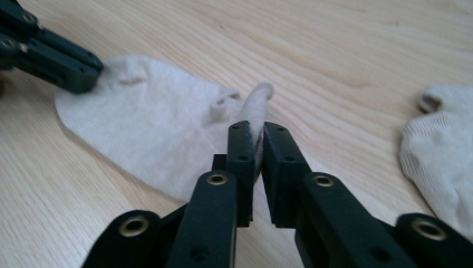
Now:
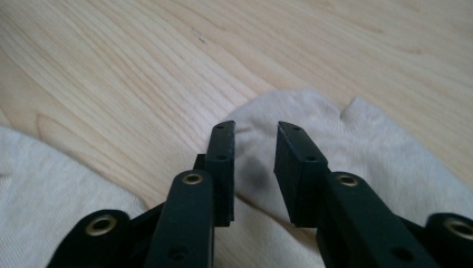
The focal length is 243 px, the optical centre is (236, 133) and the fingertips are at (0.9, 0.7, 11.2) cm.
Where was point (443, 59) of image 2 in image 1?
[418, 27]
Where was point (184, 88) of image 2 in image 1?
[211, 58]
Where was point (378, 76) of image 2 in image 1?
[362, 42]
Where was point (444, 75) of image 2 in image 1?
[418, 38]
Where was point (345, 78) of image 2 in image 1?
[334, 45]
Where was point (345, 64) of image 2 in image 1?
[334, 36]
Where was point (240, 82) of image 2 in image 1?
[252, 51]
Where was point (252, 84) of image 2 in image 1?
[261, 52]
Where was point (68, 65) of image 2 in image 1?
[129, 50]
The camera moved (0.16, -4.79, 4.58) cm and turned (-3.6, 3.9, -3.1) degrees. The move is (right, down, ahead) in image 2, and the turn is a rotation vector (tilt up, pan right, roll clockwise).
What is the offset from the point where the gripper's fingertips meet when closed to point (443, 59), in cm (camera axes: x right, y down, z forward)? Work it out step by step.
Same point in image 1: (418, 27)
Lens distortion: small
With the camera's turn undone = (418, 27) rotated by (3.6, -3.9, 3.1) degrees = (404, 23)
Shift in x = 404 - 443 = -39 px
Pixels from centre = 404 - 236 = 168 px
Depth = (focal length · move right - pixels from centre · move ahead) / shift = (243 · 0.16 - 168 · 4.58) / (-39) = (38.88 - 769.44) / (-39) = -730.56 / (-39) = 18.7 cm
Right of the camera ≈ 16.1 cm
Down from the camera ≈ -5.7 cm
From the fingertips = (right, down, depth) - fingertips = (16.1, -5.7, 18.7) - (0.9, 0.7, 11.2) = (15.2, -6.4, 7.5) cm
Between the fingers? no
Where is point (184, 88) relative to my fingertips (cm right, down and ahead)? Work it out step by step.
Same point in image 1: (211, 58)
Lens distortion: small
With the camera's turn undone = (211, 58) rotated by (3.6, -3.9, 3.1) degrees = (198, 38)
Shift in y = 38 - 88 = -50 px
Pixels from centre = 38 - 133 = -95 px
Depth = (focal length · move down - pixels from centre · move ahead) / shift = (243 · (-4.79) - (-95) · 4.58) / (-50) = (-1163.97 - (-435.1)) / (-50) = -728.87 / (-50) = 14.6 cm
Right of the camera = (x - centre x) · depth / focal length = (184 - 236) · 14.6 / 243 = -3.1 cm
Down from the camera = (y - centre y) · depth / focal length = (88 - 133) · 14.6 / 243 = -2.7 cm
From the fingertips = (right, down, depth) - fingertips = (-3.1, -2.7, 14.6) - (0.9, 0.7, 11.2) = (-4.0, -3.4, 3.4) cm
Between the fingers? no
